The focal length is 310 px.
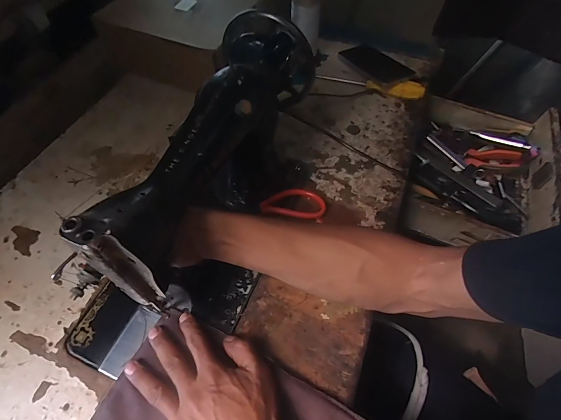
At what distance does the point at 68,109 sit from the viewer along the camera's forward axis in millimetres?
637

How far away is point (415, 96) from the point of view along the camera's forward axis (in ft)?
1.935

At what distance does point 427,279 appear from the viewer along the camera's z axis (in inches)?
12.50

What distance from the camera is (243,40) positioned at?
1.265 feet

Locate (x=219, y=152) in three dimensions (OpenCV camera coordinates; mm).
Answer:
(-64, -60, 327)

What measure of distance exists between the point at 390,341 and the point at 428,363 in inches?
3.13

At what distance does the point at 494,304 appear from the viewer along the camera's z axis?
0.566 metres

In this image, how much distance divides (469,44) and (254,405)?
1.307 meters

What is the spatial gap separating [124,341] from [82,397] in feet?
0.209

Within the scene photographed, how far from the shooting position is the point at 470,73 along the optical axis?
1.291 m

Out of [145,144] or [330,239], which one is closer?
[330,239]

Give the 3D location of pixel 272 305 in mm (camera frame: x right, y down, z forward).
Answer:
(-10, 120, 395)

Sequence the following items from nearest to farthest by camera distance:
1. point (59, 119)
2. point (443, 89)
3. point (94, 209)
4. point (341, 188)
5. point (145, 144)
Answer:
point (94, 209)
point (341, 188)
point (145, 144)
point (59, 119)
point (443, 89)

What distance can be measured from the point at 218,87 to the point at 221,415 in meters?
0.322

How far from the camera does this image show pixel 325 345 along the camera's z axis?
14.50 inches

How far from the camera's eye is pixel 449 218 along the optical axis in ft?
1.835

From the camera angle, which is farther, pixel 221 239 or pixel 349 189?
pixel 349 189

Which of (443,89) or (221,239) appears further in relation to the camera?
(443,89)

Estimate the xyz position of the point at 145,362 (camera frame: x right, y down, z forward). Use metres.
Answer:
(-0.149, 0.169, 0.348)

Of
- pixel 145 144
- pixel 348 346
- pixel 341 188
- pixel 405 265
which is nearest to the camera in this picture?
pixel 405 265

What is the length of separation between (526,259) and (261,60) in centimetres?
56.0

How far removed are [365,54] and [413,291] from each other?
0.542 metres

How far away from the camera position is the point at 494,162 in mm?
650
